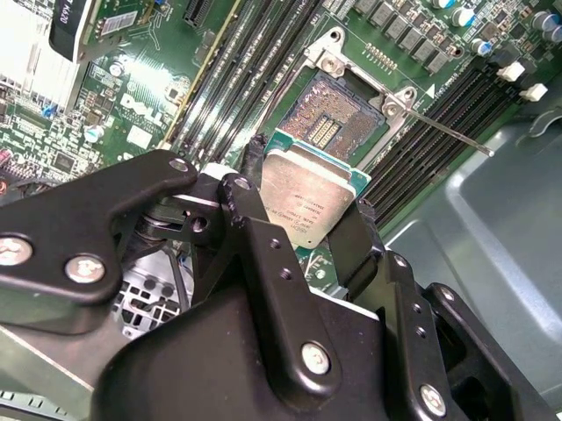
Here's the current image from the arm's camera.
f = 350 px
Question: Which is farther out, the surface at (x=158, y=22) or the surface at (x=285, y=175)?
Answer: the surface at (x=158, y=22)

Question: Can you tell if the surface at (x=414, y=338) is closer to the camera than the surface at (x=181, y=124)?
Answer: yes

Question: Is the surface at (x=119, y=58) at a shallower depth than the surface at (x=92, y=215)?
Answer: no

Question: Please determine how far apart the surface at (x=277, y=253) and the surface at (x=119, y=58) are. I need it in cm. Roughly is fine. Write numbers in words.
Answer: seventeen centimetres

